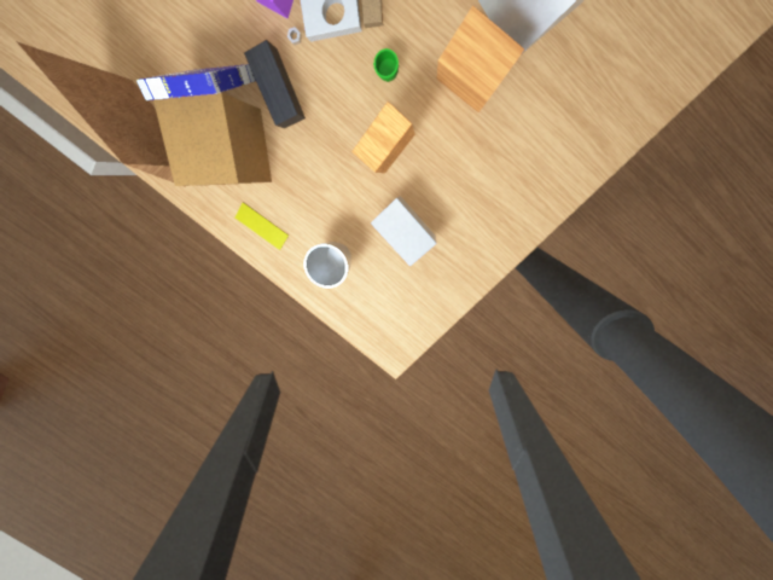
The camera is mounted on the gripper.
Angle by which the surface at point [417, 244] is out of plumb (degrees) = 90
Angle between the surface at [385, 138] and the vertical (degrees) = 90
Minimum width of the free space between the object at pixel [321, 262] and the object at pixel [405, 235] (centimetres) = 5.8
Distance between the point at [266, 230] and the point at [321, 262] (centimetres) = 11.0
